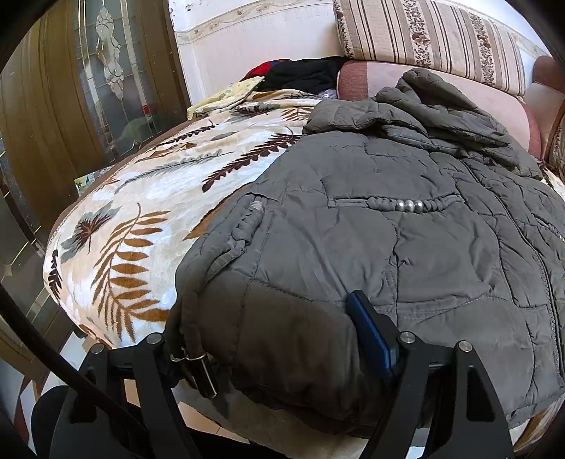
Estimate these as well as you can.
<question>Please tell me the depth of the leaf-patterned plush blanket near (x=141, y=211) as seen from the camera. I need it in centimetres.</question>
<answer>Approx. 24 centimetres.</answer>
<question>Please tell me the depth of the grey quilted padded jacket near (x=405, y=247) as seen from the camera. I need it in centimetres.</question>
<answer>Approx. 12 centimetres.</answer>
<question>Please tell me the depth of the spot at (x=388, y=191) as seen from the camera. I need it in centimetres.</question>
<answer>Approx. 17 centimetres.</answer>
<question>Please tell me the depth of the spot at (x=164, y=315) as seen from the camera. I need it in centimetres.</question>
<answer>Approx. 14 centimetres.</answer>
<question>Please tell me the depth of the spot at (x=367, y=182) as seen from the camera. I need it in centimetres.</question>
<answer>Approx. 18 centimetres.</answer>
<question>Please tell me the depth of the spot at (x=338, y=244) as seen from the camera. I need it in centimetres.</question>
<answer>Approx. 13 centimetres.</answer>
